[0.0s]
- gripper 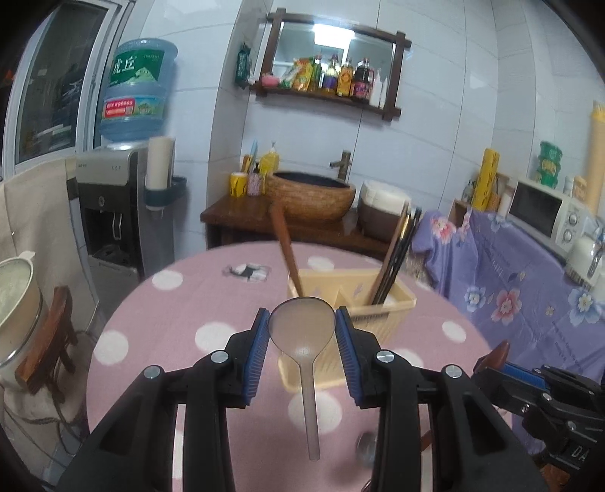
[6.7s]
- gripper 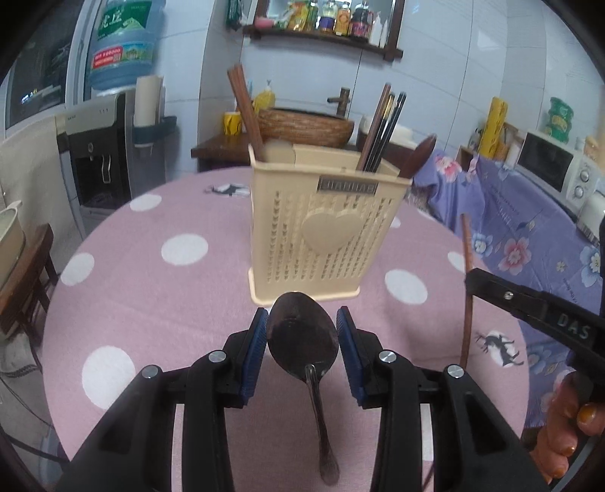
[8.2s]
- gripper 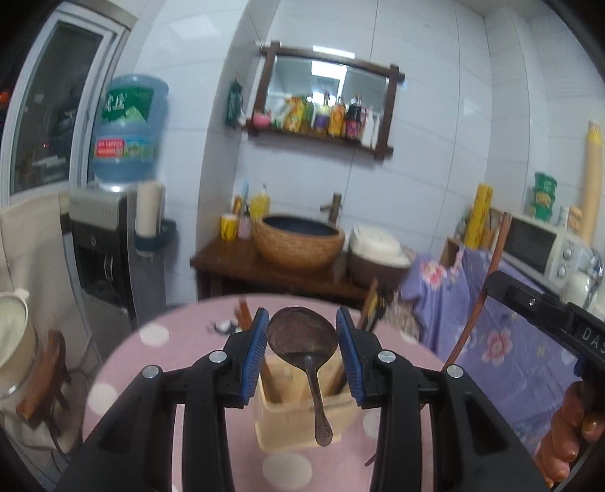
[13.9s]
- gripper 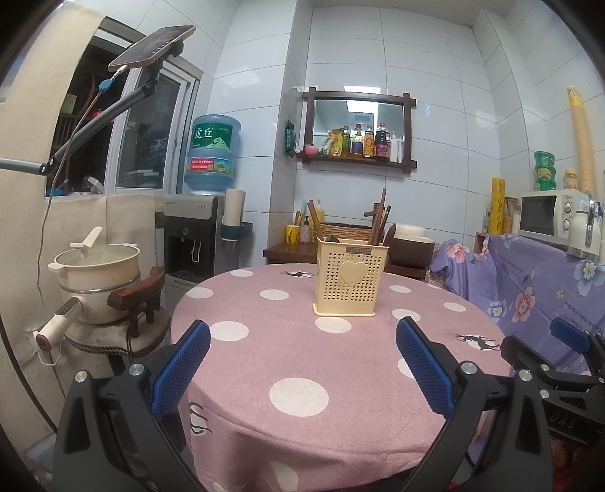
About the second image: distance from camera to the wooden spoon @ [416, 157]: 6.9 in
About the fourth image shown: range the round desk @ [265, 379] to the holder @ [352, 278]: 10.4 in
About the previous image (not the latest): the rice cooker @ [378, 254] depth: 29.8 in
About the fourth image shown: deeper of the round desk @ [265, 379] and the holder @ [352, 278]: the holder
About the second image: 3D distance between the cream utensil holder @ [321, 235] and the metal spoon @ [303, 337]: 4.5 in
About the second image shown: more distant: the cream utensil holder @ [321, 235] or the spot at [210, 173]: the spot at [210, 173]
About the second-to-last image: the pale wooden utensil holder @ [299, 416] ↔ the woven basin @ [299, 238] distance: 25.1 in
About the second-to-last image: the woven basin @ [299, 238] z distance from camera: 31.6 in
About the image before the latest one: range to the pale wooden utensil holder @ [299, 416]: 8.3 in
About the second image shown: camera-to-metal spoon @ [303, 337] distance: 4.0 in
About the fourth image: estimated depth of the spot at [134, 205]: 33.0 in
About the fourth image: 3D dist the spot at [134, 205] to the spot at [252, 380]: 39.0 in
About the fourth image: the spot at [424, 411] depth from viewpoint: 8.0 in
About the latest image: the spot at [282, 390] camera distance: 9.7 in
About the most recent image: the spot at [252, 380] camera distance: 10.2 in
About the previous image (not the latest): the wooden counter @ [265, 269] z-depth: 33.4 in
